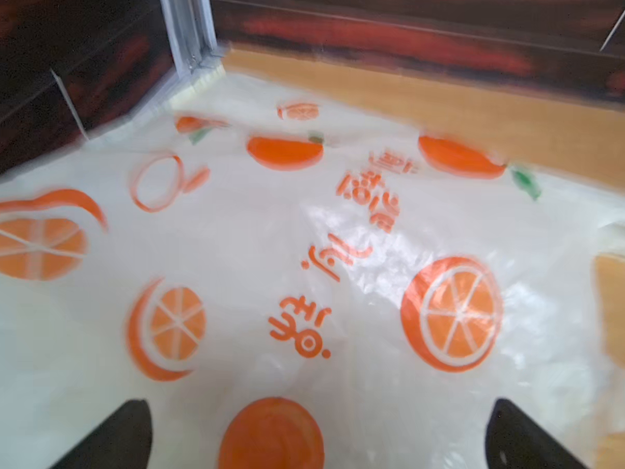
1. Which one is farther, camera-wise: the spot at pixel column 283, row 196 or the spot at pixel column 333, row 1?
The spot at pixel column 333, row 1.
2. From where this photo was taken, how far away is the spot at pixel column 530, row 45? A rough figure will do.
37 centimeters.
3. What's the range from the camera to the spot at pixel column 443, row 88? A rough figure will do.
38 centimeters.
4. Let me know whether the spot at pixel column 452, row 29 is farther from the camera than 20 centimeters. Write 1 for yes and 0 for no.
1
5. Identify whichever of the spot at pixel column 570, row 322 and the spot at pixel column 138, row 428 lies farther from the camera.
The spot at pixel column 570, row 322.
